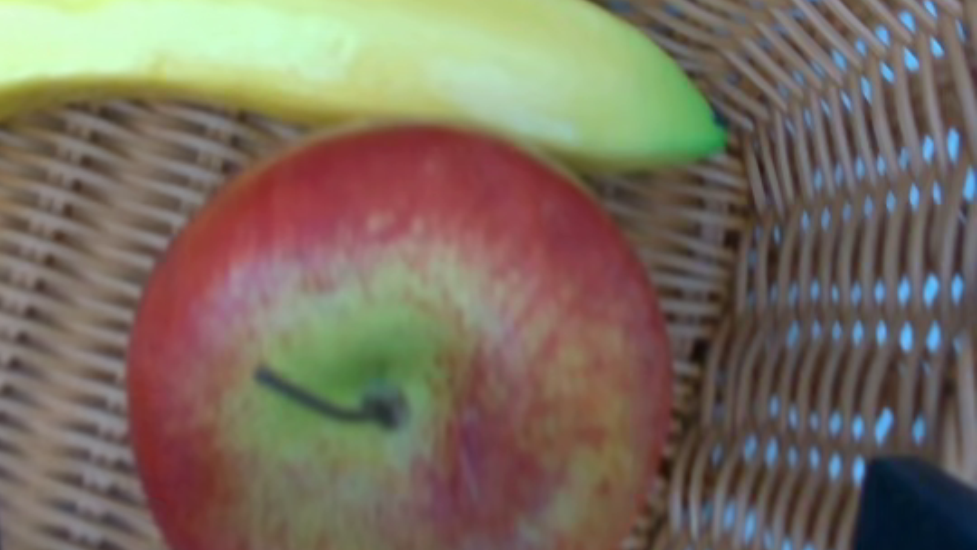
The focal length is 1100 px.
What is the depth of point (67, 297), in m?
0.21
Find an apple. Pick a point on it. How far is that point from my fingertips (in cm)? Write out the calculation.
Where the fingertips would meet: pixel (424, 511), depth ~ 12.0 cm
Apple: pixel (400, 351), depth ~ 14.0 cm
Forward = object depth - fingertip depth = 14.0 - 12.0 = 2.0 cm
Right of the fingertips ~ -0.3 cm
Down from the fingertips ~ -1.5 cm
Total distance = sqrt(forward**2 + right**2 + down**2) = sqrt(2.0**2 + (-0.3)**2 + (-1.5)**2) = 2.5 cm
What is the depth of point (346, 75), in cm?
17.9
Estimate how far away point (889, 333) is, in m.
0.18
